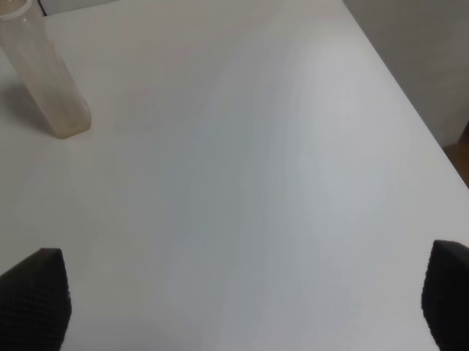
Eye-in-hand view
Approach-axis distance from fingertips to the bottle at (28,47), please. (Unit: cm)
32.0 cm
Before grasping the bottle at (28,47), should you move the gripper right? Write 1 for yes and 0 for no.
0
